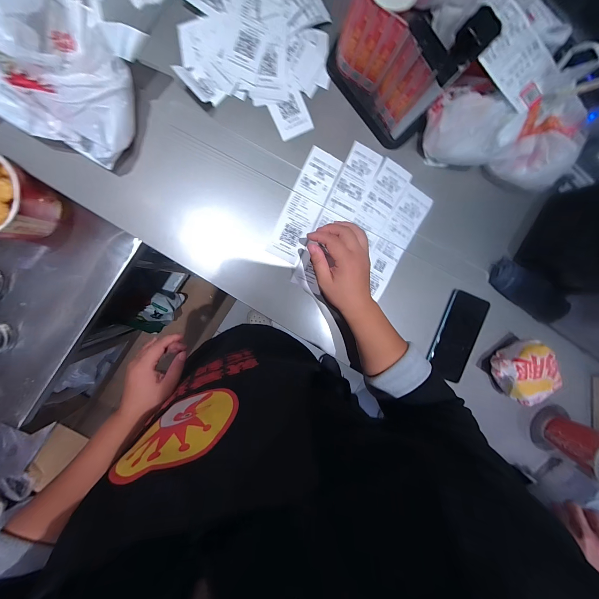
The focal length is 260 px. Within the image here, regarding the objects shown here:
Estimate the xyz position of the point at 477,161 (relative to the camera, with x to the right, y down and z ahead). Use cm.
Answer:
(28.7, -22.2, 42.3)

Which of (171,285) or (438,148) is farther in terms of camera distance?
(171,285)

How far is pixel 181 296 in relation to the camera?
1.052m

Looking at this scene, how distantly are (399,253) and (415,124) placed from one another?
20.7cm

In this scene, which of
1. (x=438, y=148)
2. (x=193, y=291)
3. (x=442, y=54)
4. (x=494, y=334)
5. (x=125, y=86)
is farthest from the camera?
(x=193, y=291)

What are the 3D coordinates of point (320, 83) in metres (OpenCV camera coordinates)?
(0.033, -0.343, 0.419)

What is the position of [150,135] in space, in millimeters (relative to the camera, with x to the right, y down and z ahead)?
(-220, -242, 389)

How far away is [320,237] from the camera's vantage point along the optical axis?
1.148 feet

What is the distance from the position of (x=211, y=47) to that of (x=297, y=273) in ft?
1.133

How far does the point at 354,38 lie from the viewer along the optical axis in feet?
1.138

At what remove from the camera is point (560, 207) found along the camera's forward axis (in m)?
0.492

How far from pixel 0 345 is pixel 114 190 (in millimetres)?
311

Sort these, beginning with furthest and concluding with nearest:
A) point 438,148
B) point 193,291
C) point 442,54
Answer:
1. point 193,291
2. point 438,148
3. point 442,54

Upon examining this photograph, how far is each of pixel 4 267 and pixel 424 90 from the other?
27.12 inches

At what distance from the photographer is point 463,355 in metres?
0.485

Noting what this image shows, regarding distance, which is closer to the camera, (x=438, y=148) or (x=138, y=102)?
(x=138, y=102)

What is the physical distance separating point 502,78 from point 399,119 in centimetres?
12.8

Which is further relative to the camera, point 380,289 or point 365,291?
point 380,289

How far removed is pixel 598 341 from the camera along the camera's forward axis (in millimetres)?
545

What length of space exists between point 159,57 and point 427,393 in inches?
24.57

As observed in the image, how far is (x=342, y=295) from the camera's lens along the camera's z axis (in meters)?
0.351

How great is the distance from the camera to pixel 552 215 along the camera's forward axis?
0.507 m

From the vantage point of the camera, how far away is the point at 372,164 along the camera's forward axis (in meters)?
0.438
